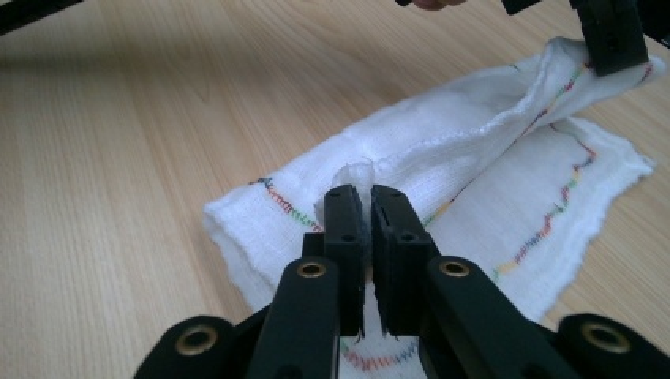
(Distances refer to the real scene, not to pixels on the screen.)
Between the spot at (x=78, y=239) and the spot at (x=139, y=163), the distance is 5.0 cm.
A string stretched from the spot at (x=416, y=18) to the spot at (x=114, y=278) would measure 32.6 cm.
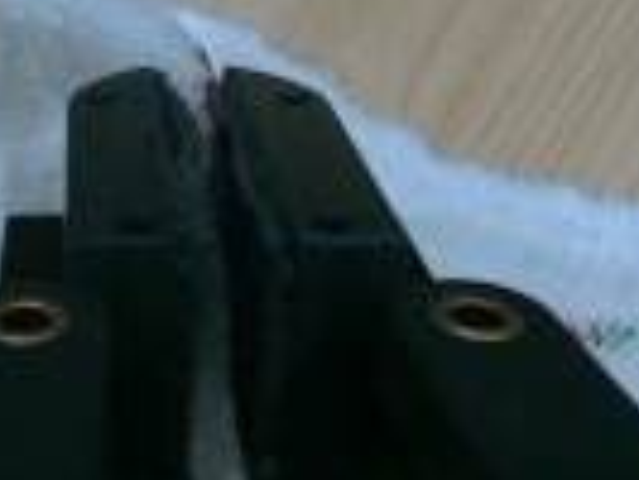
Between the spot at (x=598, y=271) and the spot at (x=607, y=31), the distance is 5.0 cm.
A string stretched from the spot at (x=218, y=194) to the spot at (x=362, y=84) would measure 9.0 cm.
